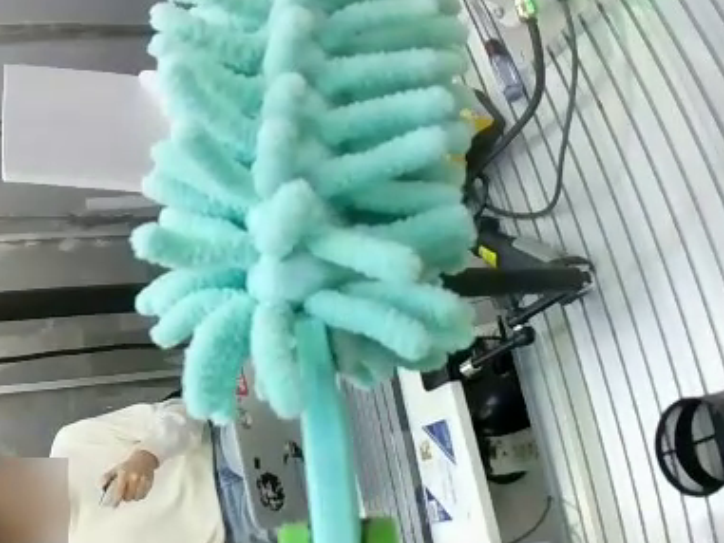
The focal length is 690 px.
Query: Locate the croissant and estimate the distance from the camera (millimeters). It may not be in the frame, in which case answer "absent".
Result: absent
Query: Find the handle. Give the pixel, then the depth in millimeters. It may not be in the frame, in which case answer "absent".
Result: (327, 439), 129 mm
